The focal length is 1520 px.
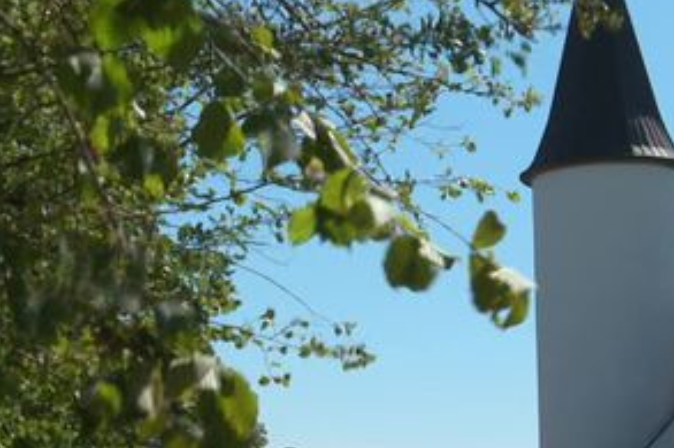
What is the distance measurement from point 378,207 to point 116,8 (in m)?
0.65

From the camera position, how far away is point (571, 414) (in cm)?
3700

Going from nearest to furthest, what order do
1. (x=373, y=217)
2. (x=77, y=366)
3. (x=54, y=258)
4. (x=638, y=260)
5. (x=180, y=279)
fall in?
(x=373, y=217), (x=54, y=258), (x=77, y=366), (x=180, y=279), (x=638, y=260)

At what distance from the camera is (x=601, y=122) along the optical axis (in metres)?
37.7

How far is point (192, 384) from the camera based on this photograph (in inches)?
83.9

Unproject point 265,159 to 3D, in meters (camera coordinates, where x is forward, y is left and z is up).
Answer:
(2.34, 0.11, 0.10)

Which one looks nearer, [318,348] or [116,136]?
[116,136]

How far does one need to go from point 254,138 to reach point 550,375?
35.6 metres

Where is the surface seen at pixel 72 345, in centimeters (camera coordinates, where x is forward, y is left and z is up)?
(352, 61, -28)

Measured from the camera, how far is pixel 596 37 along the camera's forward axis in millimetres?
38301

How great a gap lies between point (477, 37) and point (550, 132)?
31893 millimetres

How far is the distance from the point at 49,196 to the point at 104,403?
2709 millimetres

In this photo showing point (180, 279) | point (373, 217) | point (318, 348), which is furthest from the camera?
point (318, 348)

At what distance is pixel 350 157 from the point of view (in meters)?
2.35

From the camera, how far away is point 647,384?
37.1m

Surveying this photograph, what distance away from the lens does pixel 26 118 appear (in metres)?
7.39

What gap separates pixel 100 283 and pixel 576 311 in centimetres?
3541

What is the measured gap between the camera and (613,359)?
3687 centimetres

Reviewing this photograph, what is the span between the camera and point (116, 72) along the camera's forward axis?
2.53 meters

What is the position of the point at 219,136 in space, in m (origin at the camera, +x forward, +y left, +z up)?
(2.53, 0.20, 0.15)

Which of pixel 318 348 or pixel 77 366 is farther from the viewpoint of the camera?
pixel 318 348

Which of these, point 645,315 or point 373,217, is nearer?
point 373,217

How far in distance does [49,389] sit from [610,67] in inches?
1296
